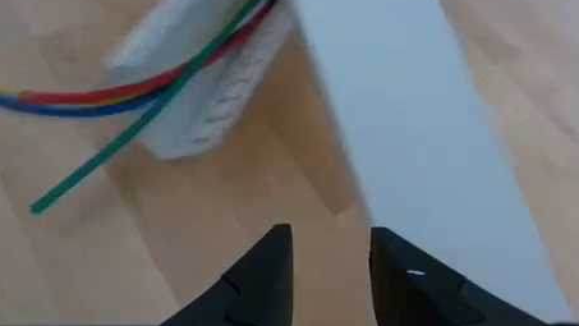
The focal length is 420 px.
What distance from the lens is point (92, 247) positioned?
0.19 metres

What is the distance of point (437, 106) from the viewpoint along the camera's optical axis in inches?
5.81

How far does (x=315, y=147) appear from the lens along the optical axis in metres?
0.24

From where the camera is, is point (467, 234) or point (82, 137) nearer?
point (467, 234)

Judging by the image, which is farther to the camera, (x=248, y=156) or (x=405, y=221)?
(x=248, y=156)

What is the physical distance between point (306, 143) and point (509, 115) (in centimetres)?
14.5

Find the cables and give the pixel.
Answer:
(119, 93)

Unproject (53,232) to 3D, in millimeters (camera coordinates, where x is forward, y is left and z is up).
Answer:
(187, 108, -31)

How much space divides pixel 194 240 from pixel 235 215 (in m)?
0.02

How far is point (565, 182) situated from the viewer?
0.26 m

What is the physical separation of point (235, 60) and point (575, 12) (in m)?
0.31

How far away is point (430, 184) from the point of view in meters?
0.14

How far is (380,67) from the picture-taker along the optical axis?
0.15 m

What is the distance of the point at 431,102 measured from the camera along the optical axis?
0.483 feet

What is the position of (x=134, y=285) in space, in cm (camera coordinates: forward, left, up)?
(18.3, 6.9, -5.5)

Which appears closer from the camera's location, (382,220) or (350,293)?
(382,220)

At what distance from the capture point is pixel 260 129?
0.23m

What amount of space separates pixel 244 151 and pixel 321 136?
4.6 cm
